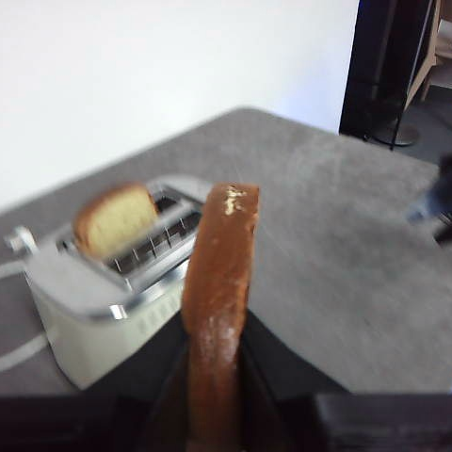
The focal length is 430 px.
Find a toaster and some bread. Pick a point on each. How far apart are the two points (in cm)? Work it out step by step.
Toaster: pixel (100, 308), depth ≈ 39.2 cm
Bread: pixel (217, 278), depth ≈ 10.5 cm
Difference in the image plane ≈ 12.2 cm
Depth difference = 39.2 - 10.5 = 28.7 cm
Straight-line distance = √(difference in the image plane² + depth difference²) = √(12.2² + 28.7²) = 31.2 cm
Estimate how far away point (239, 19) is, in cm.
112.0
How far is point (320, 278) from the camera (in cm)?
67.5
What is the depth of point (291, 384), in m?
0.08
